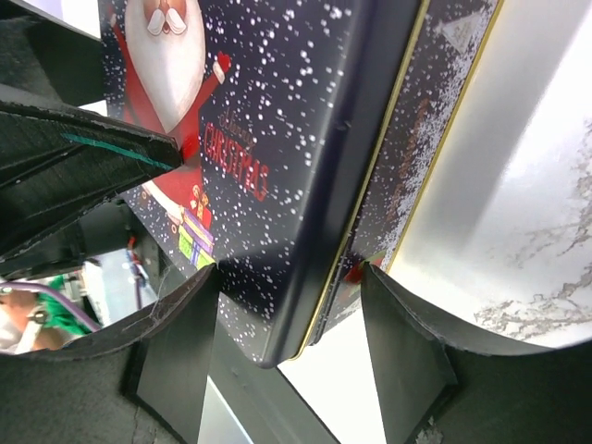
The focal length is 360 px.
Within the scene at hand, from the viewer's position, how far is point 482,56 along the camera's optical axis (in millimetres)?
116

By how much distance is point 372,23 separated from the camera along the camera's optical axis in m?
0.077

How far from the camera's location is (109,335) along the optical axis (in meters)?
0.079

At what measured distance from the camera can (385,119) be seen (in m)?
0.092

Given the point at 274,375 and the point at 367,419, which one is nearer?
the point at 367,419

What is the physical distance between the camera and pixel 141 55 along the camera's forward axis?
0.508 ft

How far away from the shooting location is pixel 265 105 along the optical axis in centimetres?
10.3

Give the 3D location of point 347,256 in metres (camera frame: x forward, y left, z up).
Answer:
(0.119, -0.017, -0.011)

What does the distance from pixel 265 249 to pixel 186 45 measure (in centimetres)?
7.7

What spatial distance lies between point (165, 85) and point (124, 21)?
0.141ft

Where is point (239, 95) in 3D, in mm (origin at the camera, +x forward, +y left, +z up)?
(111, 17, 39)

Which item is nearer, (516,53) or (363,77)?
(363,77)

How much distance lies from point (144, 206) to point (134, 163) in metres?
0.056

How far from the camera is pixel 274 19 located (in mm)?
93

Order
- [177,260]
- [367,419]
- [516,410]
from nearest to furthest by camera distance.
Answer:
[516,410], [177,260], [367,419]

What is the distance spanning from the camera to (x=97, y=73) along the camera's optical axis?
0.660ft

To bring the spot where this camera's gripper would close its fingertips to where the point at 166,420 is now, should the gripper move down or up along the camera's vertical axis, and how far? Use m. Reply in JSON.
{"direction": "down", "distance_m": 0.024}

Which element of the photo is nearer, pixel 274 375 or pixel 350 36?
pixel 350 36

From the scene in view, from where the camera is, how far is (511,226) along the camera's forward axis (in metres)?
0.122

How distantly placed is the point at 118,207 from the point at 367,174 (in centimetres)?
42.2

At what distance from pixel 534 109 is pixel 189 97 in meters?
0.115

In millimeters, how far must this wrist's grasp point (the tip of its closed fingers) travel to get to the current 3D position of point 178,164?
65

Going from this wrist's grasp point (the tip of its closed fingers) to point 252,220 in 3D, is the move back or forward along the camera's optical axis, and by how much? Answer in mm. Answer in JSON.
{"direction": "back", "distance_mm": 27}

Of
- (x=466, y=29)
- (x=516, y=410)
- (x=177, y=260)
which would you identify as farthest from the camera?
(x=177, y=260)

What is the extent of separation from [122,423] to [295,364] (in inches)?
8.02

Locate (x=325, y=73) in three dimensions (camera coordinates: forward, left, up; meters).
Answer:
(0.086, -0.007, 0.035)

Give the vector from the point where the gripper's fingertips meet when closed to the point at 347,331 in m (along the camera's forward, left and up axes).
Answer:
(0.054, -0.032, -0.041)
